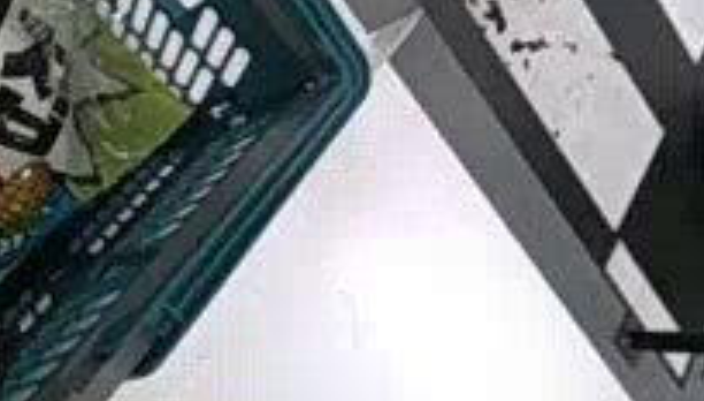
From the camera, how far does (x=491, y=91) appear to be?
1.720 metres

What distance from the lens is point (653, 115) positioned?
7.044ft

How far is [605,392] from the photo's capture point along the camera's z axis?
0.577 metres

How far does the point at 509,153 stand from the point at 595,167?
329mm

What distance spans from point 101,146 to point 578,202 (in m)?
1.701

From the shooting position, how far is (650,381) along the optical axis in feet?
6.598

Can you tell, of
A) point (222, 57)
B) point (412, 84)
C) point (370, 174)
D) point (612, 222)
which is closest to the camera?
point (222, 57)

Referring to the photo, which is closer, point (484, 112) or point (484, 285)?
point (484, 285)

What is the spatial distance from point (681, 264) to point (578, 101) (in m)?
0.578

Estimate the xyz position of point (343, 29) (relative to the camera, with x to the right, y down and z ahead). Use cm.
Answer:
(-0.3, -5.6, 24.1)

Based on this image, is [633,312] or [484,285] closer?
[484,285]

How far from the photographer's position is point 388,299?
45.5 centimetres

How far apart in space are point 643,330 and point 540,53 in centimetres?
71.2

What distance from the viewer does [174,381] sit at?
1.186 feet

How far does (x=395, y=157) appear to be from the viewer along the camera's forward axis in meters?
0.470

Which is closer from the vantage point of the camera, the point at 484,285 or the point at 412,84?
the point at 484,285

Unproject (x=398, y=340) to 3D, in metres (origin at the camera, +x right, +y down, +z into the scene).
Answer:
(0.026, 0.083, 0.456)

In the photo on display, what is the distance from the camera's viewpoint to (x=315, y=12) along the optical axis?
23.5 cm

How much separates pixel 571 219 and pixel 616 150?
28.9cm

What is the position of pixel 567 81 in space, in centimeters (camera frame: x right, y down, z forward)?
(53.1, -30.0, 191.0)

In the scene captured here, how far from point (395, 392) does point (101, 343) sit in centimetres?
27.9

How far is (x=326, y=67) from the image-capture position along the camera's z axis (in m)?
0.247

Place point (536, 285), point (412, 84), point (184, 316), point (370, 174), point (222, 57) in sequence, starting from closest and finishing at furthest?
point (184, 316) < point (222, 57) < point (370, 174) < point (536, 285) < point (412, 84)
